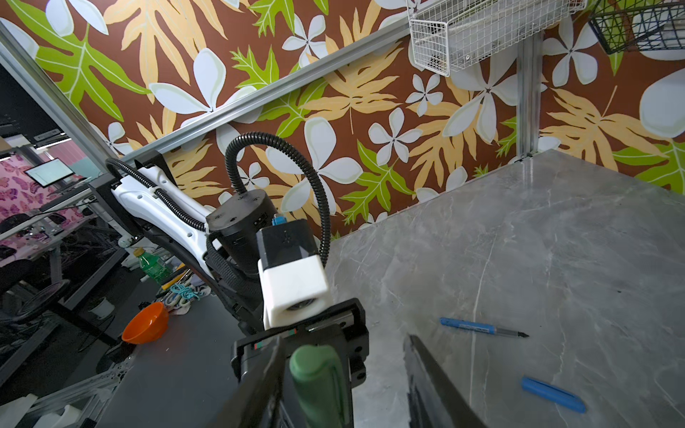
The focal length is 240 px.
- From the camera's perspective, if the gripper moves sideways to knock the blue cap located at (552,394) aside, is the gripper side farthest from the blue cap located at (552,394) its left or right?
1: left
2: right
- 1
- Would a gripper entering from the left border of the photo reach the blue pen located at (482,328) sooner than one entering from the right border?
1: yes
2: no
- 2
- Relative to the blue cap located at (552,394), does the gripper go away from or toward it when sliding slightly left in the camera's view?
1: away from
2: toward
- 1
